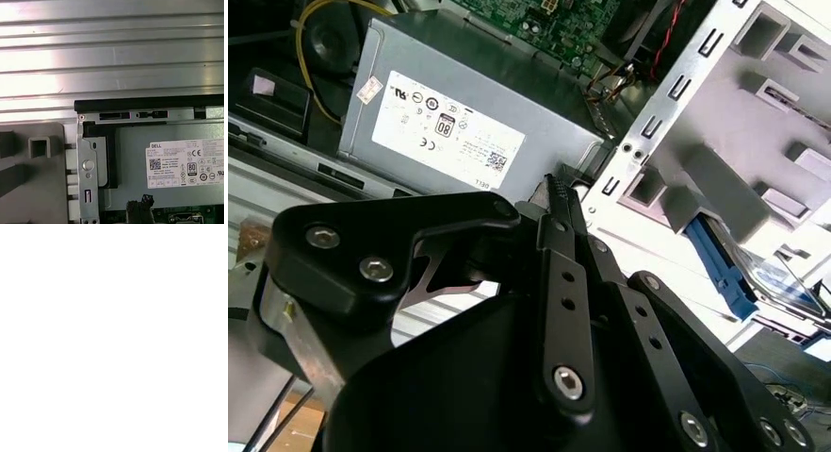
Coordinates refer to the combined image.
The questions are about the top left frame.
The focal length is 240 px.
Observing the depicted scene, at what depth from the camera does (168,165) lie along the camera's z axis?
0.720 feet

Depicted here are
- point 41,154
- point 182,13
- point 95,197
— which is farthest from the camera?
point 182,13

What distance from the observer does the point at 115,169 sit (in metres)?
0.210

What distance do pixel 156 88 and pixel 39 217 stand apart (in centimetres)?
26.9

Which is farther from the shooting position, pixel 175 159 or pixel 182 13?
pixel 182 13

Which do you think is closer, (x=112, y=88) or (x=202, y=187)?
(x=202, y=187)

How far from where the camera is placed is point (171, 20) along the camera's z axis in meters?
0.385

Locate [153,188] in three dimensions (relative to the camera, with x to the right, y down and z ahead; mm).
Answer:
(38, 71, 219)

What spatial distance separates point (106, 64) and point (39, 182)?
0.688 feet

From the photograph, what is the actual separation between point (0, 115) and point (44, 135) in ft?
0.257

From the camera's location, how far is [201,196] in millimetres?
218

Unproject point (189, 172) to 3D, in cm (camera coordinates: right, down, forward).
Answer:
(7.2, 5.6, 21.9)

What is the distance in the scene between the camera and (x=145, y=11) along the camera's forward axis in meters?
0.387

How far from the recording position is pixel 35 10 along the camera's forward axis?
1.284 ft

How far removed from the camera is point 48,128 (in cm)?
37.8

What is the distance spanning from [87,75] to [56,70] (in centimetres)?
5.0

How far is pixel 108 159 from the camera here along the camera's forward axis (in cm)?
21.0
